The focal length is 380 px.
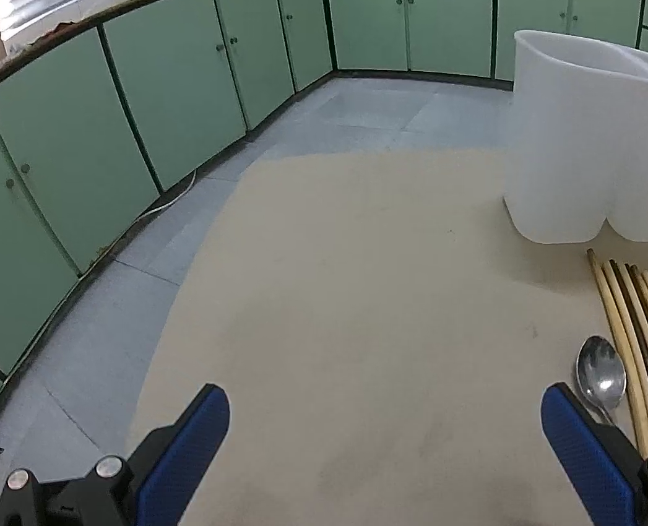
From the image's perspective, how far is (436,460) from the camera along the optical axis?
0.453 ft

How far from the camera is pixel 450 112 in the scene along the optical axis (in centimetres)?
154.4

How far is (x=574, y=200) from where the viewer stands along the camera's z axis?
7.17 inches

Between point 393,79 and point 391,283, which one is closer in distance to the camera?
point 391,283

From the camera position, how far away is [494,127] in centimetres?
139.4

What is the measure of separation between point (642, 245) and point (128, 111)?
1.349m

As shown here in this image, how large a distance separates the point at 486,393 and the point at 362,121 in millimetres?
1590

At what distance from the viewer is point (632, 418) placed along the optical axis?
0.124 metres

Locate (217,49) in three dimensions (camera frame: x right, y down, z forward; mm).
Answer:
(-449, -834, 1290)

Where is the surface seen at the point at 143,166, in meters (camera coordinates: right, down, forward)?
(-0.647, -0.340, 1.213)

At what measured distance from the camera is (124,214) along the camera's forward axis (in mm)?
1193

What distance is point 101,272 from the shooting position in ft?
3.812

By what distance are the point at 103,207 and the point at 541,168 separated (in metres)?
1.277

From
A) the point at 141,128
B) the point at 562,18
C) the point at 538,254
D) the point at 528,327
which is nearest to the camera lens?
the point at 528,327

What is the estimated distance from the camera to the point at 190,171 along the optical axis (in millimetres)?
1400

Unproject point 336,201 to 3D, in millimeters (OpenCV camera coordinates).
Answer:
(9, -46, 282)

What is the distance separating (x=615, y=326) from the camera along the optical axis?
15.7 centimetres

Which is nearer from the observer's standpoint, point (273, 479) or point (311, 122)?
point (273, 479)

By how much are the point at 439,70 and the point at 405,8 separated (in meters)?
0.406

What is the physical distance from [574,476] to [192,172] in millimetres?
1565

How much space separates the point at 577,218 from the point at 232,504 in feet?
0.794

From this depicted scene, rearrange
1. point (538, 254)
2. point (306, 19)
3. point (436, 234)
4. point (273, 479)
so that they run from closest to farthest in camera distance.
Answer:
1. point (273, 479)
2. point (538, 254)
3. point (436, 234)
4. point (306, 19)
